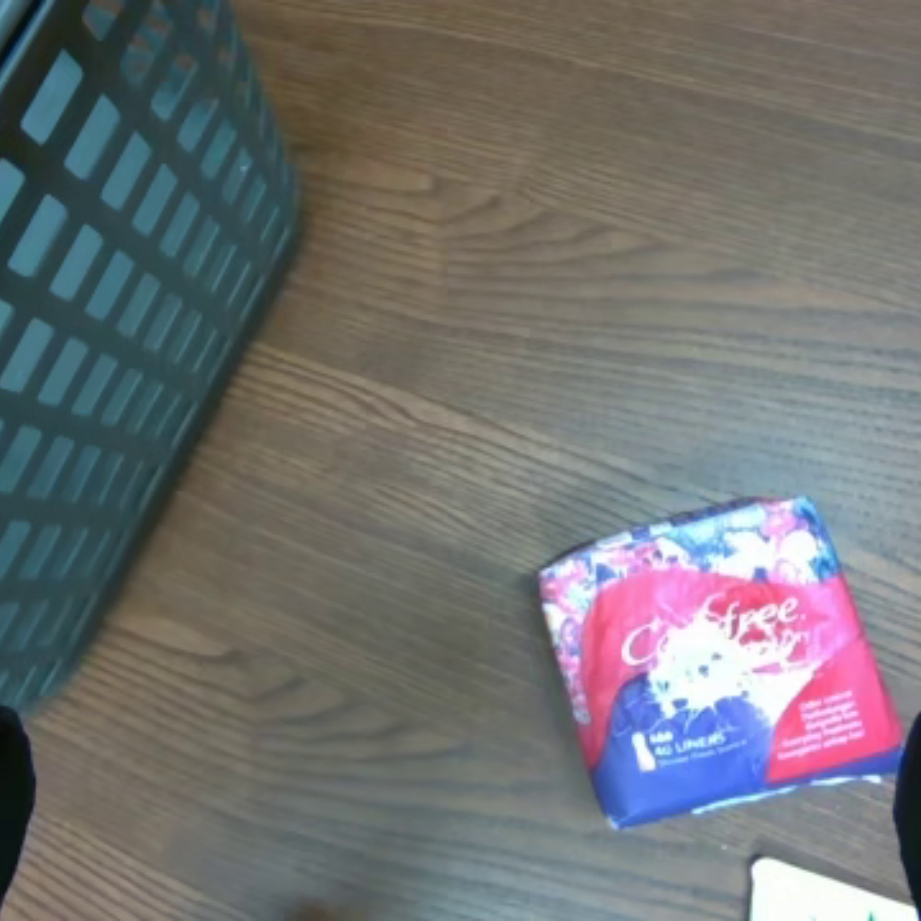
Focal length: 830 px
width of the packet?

5.0 in.

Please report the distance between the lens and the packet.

13.7 in.

